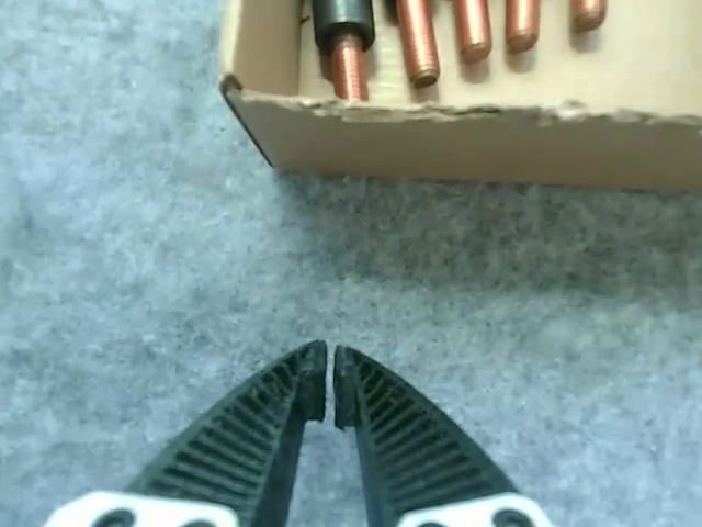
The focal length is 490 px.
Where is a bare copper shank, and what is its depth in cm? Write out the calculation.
Position in the image: (480, 33)
Edge pixels: (456, 32), (491, 28)
Span in pixels = √((491 − 456)² + (32 − 28)²) = 35 px
Physical span ≈ 1.0 cm
Distance from the camera = focal length × physical span / span in pixels = 490 × 1.0 / 35 = 14.0 cm
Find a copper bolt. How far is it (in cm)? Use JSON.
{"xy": [415, 21], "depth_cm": 14.3}
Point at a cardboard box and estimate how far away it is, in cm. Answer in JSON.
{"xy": [528, 131], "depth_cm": 10.6}
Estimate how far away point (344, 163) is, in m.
0.134
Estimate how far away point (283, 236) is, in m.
0.145
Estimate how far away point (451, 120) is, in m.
0.100
